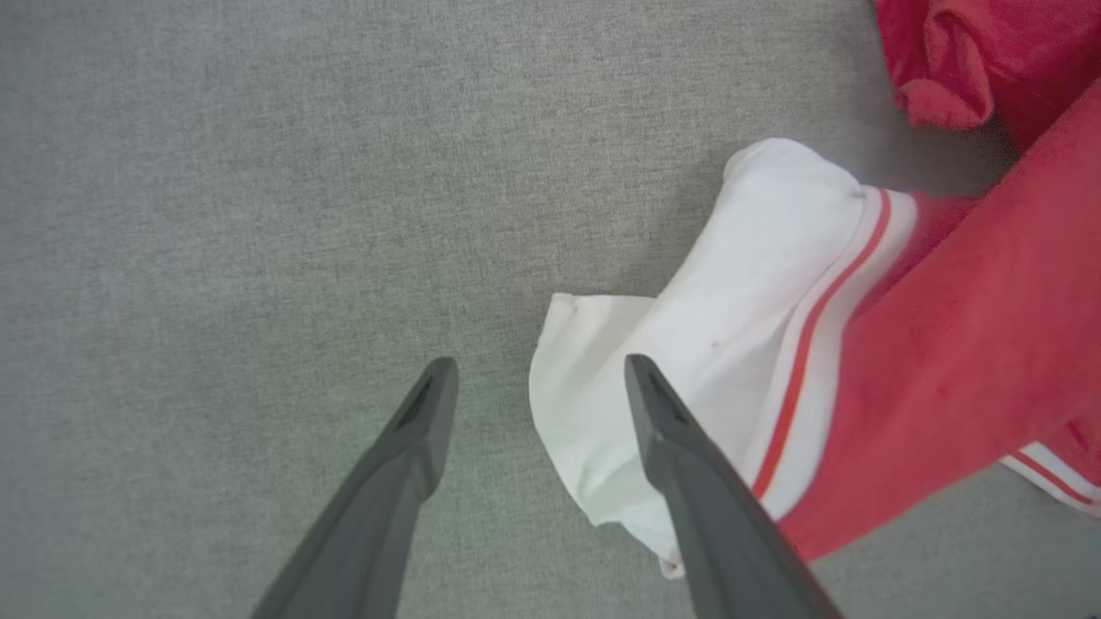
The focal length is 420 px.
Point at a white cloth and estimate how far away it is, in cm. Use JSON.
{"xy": [705, 329], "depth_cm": 12.5}
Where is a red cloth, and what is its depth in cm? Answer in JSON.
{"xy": [987, 57], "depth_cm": 13.8}
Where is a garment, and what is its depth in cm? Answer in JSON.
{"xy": [793, 321], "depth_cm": 12.6}
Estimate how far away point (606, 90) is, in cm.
14.8
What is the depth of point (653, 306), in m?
0.127
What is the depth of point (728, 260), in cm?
12.4
